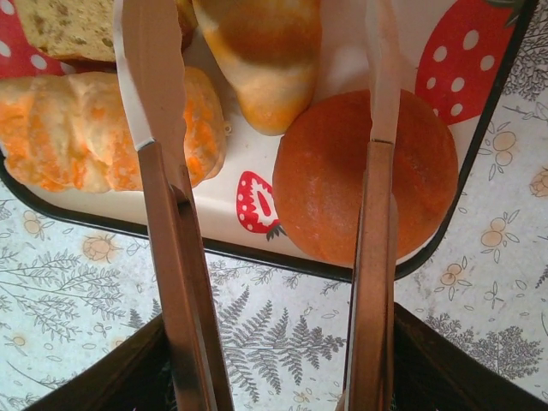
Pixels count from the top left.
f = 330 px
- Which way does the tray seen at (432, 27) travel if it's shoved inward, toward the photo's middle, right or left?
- Left
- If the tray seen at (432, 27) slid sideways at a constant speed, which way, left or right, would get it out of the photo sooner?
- Right
